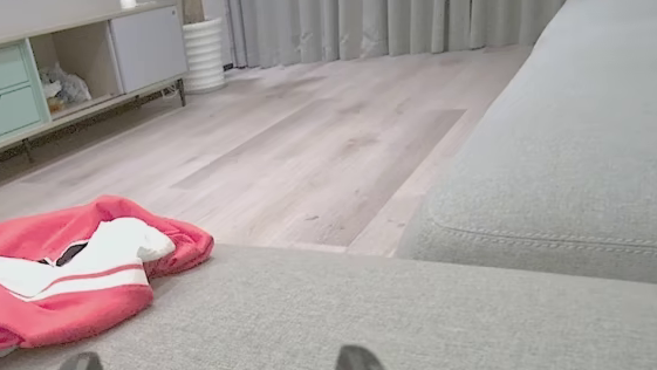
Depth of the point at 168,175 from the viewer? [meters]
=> About 2.038 meters.
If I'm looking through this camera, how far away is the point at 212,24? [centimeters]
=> 341.5 centimeters, roughly.
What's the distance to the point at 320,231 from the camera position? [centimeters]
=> 143.6 centimeters, roughly.
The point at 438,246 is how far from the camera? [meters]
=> Maybe 0.567 meters.
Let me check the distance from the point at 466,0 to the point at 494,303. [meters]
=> I'd say 3.543 meters.
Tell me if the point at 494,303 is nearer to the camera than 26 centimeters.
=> no
